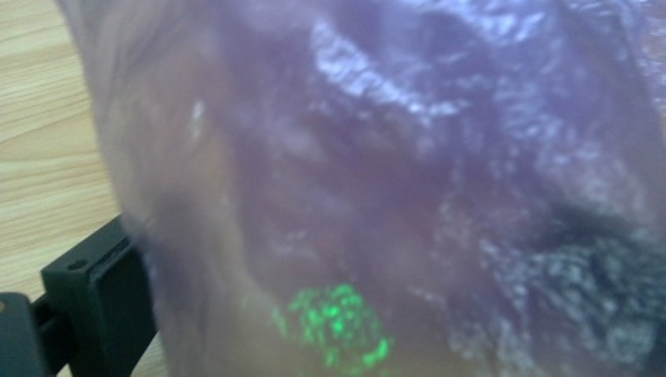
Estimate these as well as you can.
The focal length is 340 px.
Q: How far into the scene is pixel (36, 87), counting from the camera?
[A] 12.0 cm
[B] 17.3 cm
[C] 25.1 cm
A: [A] 12.0 cm
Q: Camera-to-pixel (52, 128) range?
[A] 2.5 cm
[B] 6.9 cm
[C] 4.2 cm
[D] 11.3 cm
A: [D] 11.3 cm
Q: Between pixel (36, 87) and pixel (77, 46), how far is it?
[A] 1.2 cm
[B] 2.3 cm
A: [B] 2.3 cm
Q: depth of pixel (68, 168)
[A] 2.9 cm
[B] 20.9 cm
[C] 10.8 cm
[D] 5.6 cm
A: [C] 10.8 cm
